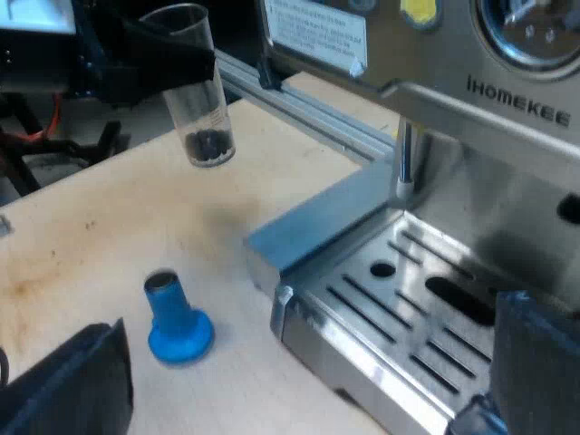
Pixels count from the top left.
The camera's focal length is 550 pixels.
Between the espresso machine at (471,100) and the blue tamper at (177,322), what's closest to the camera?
espresso machine

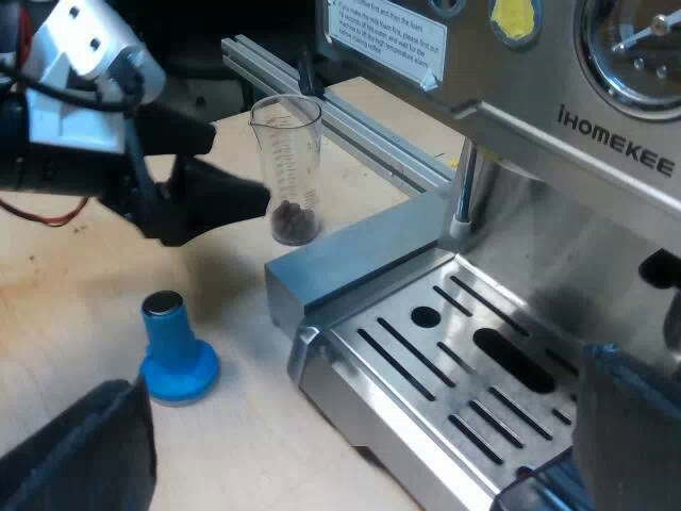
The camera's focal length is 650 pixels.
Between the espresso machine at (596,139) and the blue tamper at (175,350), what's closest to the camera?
espresso machine

